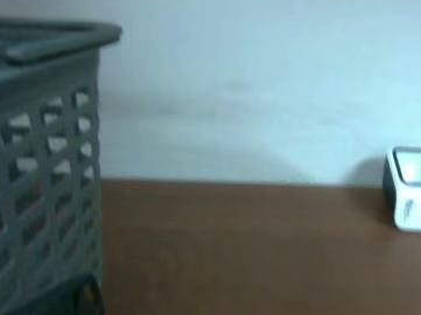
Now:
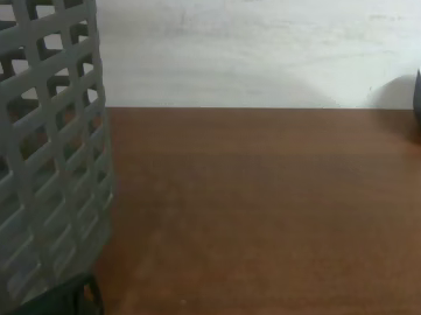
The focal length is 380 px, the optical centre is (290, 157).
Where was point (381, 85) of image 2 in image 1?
[353, 164]
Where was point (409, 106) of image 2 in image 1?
[379, 185]
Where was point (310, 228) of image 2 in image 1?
[281, 312]
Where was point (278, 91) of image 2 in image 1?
[258, 167]
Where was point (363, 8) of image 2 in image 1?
[336, 98]
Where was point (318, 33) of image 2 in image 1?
[296, 117]
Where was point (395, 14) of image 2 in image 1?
[366, 104]
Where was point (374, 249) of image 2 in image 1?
out of view
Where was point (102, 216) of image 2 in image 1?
hidden
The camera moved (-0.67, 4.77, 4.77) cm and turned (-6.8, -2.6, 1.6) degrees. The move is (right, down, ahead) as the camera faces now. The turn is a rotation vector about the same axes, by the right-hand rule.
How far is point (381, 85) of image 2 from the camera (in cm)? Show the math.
In image 1: (353, 164)
Lens distortion: small
Corrected for the turn = (353, 164) rotated by (6.8, 2.6, -1.6) degrees = (371, 117)
Shift in y = 117 - 85 = 32 px
Pixels from centre = 117 - 157 = -40 px
Depth = (focal length * move down - pixels from centre * move ahead) / shift = (380 * 4.77 - (-40) * 4.77) / 32 = (1812.6 - (-190.8)) / 32 = 2003.4 / 32 = 62.6 cm
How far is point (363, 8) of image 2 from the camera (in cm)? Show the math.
In image 1: (336, 98)
Lens distortion: small
Corrected for the turn = (336, 98) rotated by (6.8, 2.6, -1.6) degrees = (353, 49)
Shift in y = 49 - 8 = 41 px
Pixels from centre = 49 - 157 = -108 px
Depth = (focal length * move down - pixels from centre * move ahead) / shift = (380 * 4.77 - (-108) * 4.77) / 41 = (1812.6 - (-515.16)) / 41 = 2327.76 / 41 = 56.8 cm
